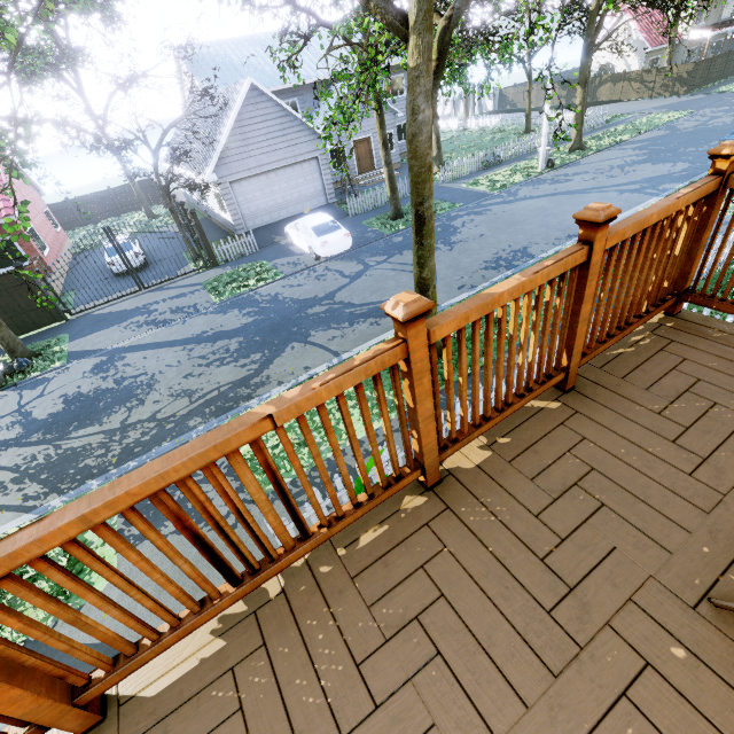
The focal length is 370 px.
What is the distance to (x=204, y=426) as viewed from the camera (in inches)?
351

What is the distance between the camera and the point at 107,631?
4.25ft

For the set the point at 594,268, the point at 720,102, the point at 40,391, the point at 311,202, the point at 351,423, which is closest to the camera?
the point at 351,423

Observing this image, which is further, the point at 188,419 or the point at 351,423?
the point at 188,419

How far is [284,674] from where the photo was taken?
1431 millimetres

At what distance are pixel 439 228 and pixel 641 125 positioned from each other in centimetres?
1998

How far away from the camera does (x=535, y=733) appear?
3.91 feet

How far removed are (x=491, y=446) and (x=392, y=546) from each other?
79cm

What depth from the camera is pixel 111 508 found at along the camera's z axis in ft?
3.48

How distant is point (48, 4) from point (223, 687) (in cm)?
745

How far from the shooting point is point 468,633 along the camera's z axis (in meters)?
1.43

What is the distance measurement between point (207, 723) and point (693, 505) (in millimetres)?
2193

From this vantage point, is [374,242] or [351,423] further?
[374,242]

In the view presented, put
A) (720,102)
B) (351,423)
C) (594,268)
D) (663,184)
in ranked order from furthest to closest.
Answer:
(720,102), (663,184), (594,268), (351,423)

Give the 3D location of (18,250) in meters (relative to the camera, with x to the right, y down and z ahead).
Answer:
(-17.07, -5.71, 18.00)

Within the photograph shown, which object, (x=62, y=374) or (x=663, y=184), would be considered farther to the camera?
(x=663, y=184)

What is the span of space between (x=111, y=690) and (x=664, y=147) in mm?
29111

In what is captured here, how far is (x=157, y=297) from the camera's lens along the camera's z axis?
52.2ft

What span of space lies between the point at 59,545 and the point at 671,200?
3032 mm

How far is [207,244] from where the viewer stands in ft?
56.0

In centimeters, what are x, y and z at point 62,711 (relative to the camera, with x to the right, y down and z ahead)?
(-108, 122, 130)

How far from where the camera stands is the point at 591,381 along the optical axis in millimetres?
2344

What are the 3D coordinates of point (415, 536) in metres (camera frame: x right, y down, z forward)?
(0.23, 0.81, 1.77)
